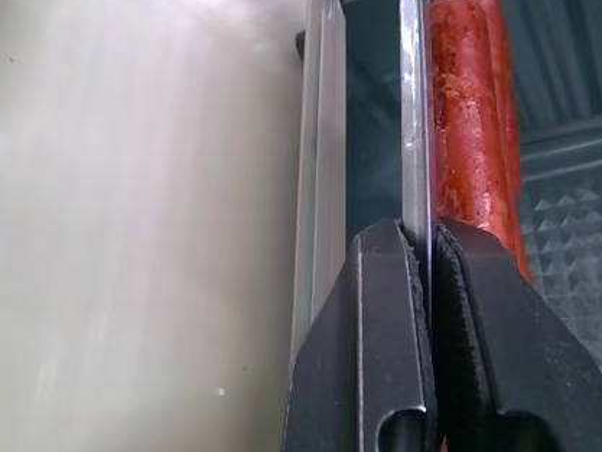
Give me the depth of the spot at (498, 45). (Unit: cm) Number only.
11.6
Could you check which is nearer to the camera, the spot at (350, 345) or the spot at (91, 25)?
spot at (350, 345)
what is distance between the spot at (430, 448) and the spot at (91, 25)
(Unit: cm) Number only.
18.4
What's the depth to the spot at (430, 448)? (Unit: cm) Number only.
6.2
Work out how far the spot at (350, 345) is from the spot at (133, 289). (Unit: cm) Number only.
13.6
Based on this photo, what's the distance between the spot at (498, 45) and the spot at (94, 236)? (Unit: cm) Number only.
12.8
I want to know how far the spot at (133, 289) is from the camera. (Unit: cm) Number only.
18.8
